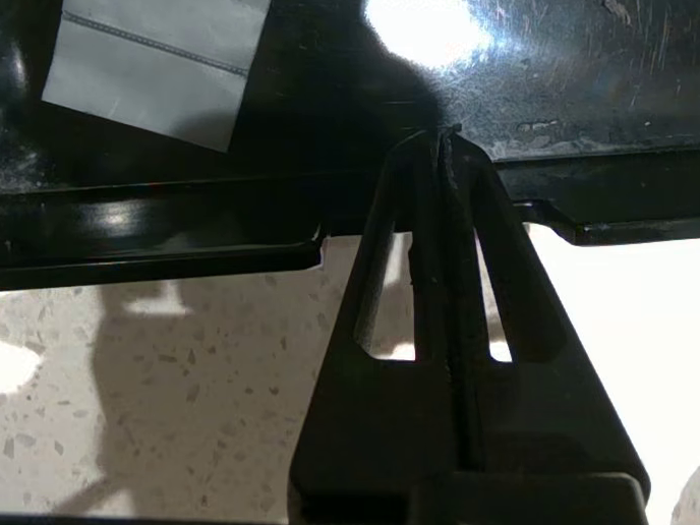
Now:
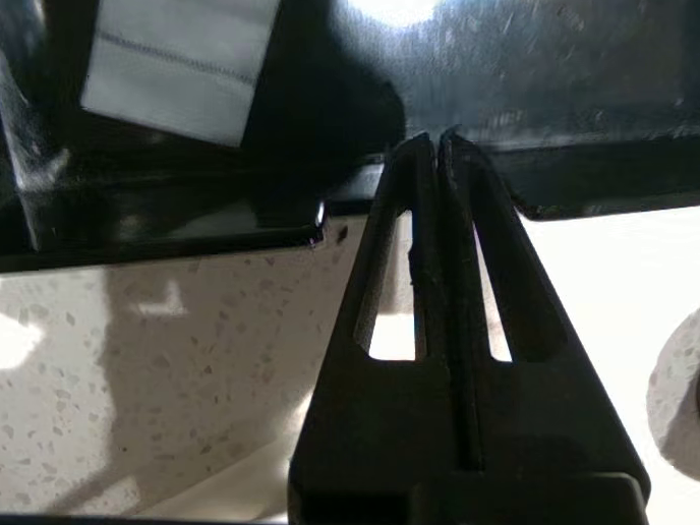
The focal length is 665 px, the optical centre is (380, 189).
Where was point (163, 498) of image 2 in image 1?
out of view
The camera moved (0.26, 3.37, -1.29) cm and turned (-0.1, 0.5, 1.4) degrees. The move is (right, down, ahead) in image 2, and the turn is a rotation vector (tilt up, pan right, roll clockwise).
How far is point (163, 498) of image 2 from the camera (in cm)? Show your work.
In image 1: out of view, so can't triangulate
Estimated depth ≈ 20.3 cm
